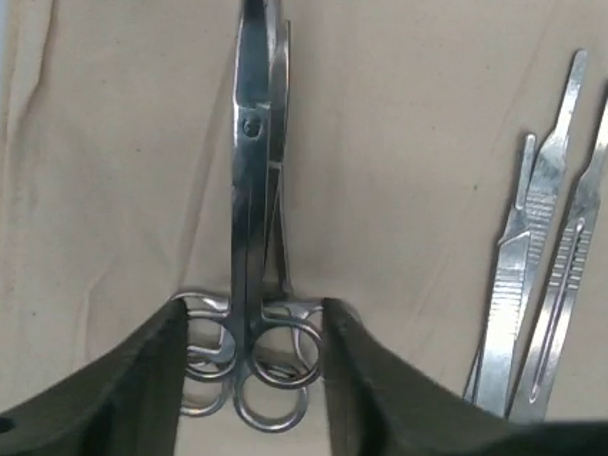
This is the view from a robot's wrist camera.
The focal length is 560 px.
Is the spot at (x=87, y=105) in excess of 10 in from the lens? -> no
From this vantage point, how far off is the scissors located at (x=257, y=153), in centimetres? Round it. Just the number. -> 17
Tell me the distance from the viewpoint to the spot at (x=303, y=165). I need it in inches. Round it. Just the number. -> 7
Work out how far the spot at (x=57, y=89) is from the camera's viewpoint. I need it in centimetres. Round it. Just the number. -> 18
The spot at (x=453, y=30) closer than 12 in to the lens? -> yes
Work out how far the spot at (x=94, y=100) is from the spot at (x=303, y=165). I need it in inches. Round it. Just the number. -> 3
